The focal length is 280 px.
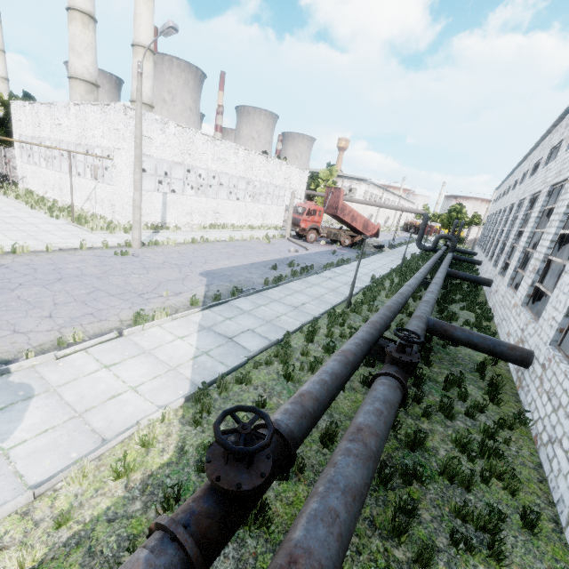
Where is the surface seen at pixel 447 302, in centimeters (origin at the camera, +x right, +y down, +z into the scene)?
(931, 104, 1623)

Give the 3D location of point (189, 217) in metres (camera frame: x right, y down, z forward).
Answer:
(-8.43, -5.98, 25.34)

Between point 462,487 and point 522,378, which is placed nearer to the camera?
point 462,487

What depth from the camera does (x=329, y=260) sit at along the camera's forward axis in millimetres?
22734

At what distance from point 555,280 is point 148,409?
1464cm

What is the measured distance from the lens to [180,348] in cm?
759

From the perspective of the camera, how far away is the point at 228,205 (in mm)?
28891

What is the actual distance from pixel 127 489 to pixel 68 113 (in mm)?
27812

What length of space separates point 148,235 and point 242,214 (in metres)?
13.0

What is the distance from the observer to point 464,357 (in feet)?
33.2

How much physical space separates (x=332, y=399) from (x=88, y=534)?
3806mm

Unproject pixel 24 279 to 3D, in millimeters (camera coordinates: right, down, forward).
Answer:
(-8998, -169, 9844)

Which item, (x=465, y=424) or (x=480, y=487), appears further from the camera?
(x=465, y=424)

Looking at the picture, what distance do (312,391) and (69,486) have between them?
3.70 metres

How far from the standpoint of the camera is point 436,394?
7.68 metres

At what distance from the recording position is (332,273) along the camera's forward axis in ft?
61.3

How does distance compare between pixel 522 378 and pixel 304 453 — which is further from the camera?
pixel 522 378

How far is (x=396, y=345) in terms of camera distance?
6609 millimetres

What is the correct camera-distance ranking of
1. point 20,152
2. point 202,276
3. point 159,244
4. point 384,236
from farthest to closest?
1. point 384,236
2. point 20,152
3. point 159,244
4. point 202,276

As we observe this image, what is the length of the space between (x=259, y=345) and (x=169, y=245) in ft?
40.3

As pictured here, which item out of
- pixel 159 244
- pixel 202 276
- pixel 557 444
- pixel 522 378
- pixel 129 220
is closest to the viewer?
pixel 557 444

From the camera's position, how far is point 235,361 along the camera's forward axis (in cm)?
748

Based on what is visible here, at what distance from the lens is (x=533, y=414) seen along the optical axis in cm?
705
